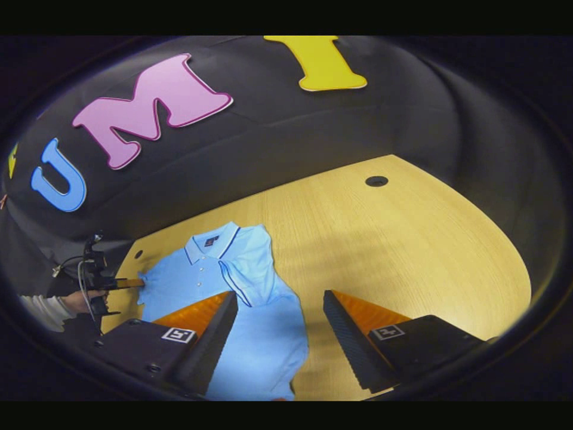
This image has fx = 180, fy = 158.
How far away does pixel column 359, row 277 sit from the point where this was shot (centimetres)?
Roughly 25.7 centimetres from the viewpoint.
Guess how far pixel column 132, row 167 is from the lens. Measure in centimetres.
34.6 centimetres or so.
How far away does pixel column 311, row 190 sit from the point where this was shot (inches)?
19.4 inches from the camera.
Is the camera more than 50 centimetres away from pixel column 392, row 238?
No
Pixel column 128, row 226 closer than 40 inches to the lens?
Yes
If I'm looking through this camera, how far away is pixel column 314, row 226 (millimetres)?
Roughly 385 millimetres.
